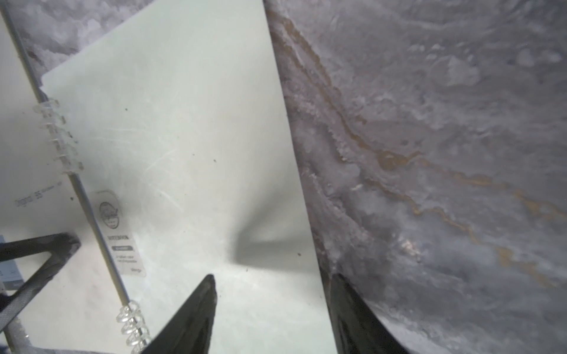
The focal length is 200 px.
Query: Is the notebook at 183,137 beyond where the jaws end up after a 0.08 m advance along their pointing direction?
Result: No
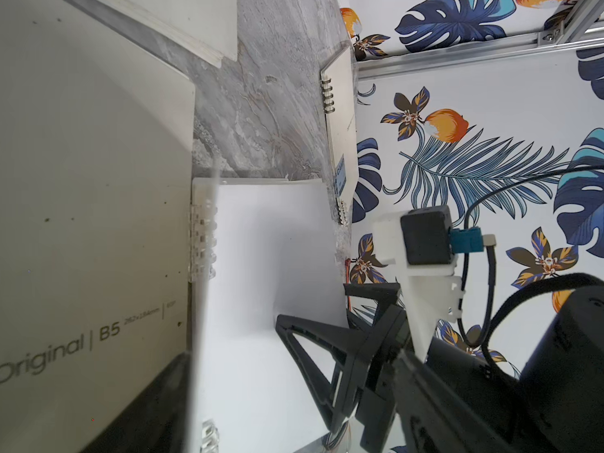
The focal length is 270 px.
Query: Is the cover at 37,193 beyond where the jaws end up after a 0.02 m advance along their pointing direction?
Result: Yes
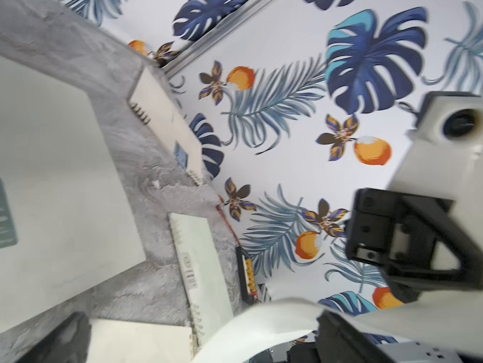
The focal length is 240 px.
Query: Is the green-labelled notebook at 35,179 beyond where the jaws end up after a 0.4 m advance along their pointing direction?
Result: No
